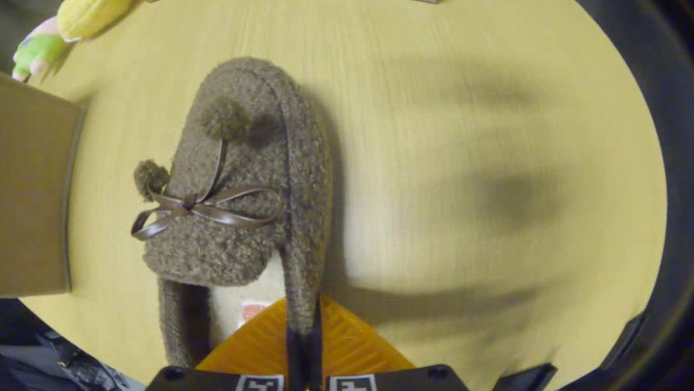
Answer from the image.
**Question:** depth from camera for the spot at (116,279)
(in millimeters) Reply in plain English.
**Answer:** The spot at (116,279) is at a depth of 192 mm.

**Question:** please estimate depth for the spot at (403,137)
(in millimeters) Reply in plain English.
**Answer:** The image puts the spot at (403,137) at a depth of 174 mm.

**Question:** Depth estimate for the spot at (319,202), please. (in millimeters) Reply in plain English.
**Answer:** The spot at (319,202) has a depth from the camera of 131 mm.

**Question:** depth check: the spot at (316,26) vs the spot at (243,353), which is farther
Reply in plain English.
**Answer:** Given the spot at (316,26) and the spot at (243,353), the farther one from the lens is the spot at (316,26).

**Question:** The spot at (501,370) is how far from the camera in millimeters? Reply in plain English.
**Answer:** The depth of the spot at (501,370) is 140 mm.

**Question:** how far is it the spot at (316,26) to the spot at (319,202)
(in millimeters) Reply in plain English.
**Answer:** In the real scene, the spot at (316,26) and the spot at (319,202) are separated by 181 mm, point to point.

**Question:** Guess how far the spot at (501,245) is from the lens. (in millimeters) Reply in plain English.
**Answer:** In this image, the depth of the spot at (501,245) is roughly 156 mm.

